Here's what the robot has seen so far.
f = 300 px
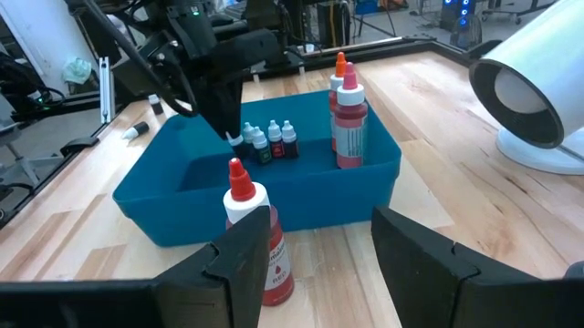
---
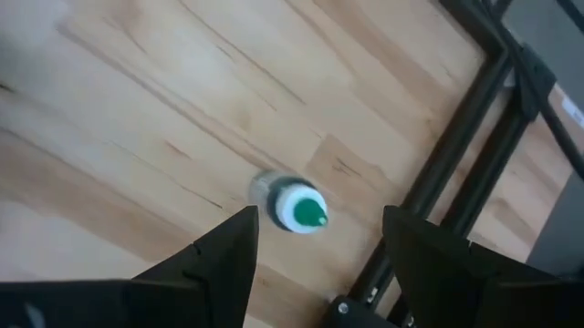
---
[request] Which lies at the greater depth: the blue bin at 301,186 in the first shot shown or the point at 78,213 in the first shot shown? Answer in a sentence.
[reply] The point at 78,213 in the first shot shown is the farther one.
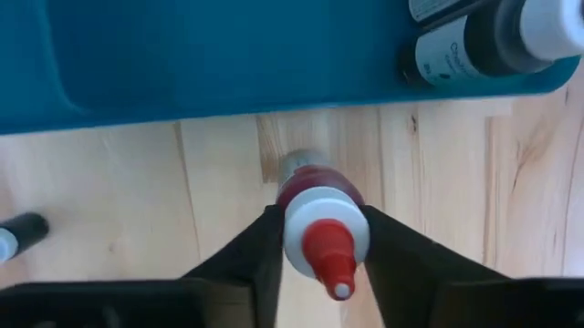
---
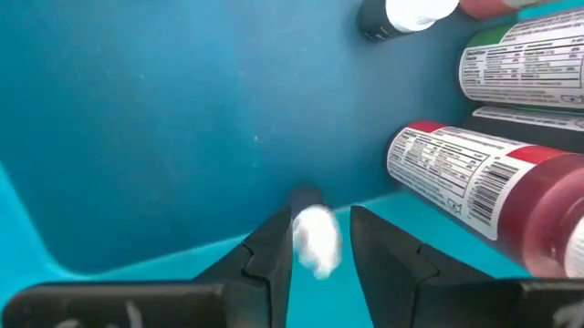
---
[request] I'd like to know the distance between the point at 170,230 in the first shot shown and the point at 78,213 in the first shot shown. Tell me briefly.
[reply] About 7.1 in apart.
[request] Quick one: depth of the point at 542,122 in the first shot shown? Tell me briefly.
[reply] Estimated at 11.0 in.
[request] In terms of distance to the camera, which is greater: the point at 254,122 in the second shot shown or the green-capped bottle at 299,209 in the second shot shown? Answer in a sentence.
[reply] The farther one is the point at 254,122 in the second shot shown.
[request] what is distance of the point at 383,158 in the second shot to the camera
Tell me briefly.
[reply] Looks like 11.9 in.
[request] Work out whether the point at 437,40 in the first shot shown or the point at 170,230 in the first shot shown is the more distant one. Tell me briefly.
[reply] The point at 437,40 in the first shot shown.
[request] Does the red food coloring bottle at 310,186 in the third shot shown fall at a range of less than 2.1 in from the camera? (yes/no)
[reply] no
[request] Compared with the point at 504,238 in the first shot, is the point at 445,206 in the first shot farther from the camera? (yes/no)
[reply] yes
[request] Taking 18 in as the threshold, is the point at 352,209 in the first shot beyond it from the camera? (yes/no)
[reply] no
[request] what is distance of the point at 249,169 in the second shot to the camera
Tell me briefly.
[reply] Depth: 10.2 in.
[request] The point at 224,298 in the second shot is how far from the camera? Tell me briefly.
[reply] Looks like 2.8 in.
